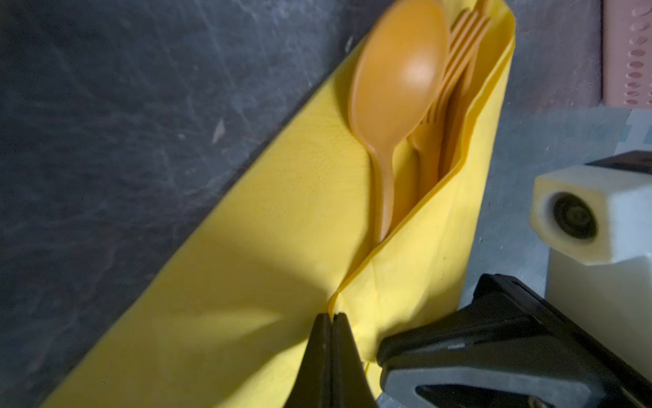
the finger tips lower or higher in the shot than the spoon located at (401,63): Lower.
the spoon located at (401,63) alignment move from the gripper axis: 0.024 meters to the right, then 0.091 meters up.
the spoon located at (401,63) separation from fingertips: 0.096 meters.
